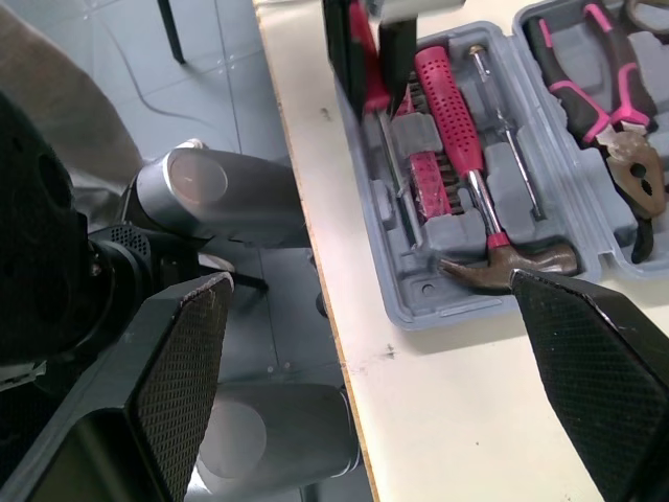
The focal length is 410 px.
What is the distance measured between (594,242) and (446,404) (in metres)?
0.124

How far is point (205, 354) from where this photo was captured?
82 millimetres

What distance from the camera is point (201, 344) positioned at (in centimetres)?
8.1

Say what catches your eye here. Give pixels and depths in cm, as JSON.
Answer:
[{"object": "pliers", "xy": [636, 167], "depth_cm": 24.2}, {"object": "hammer", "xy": [502, 256], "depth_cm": 23.8}]

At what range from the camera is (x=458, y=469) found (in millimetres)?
225

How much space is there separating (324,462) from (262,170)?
0.302m

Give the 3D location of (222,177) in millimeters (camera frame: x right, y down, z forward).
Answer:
(-116, -76, 413)

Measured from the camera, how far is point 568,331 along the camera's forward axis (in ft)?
0.259

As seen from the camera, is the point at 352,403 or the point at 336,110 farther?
the point at 336,110

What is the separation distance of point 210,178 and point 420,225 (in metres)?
0.237

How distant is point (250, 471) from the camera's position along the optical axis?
0.325m

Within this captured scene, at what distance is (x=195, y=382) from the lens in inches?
3.00

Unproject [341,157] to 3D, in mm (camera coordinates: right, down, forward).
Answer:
(3, -69, 297)

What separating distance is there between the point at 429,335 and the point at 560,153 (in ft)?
0.451

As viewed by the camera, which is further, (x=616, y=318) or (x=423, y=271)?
(x=423, y=271)

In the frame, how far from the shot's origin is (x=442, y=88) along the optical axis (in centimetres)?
28.0

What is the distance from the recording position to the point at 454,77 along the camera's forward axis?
0.289 m

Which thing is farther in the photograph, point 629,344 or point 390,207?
point 390,207
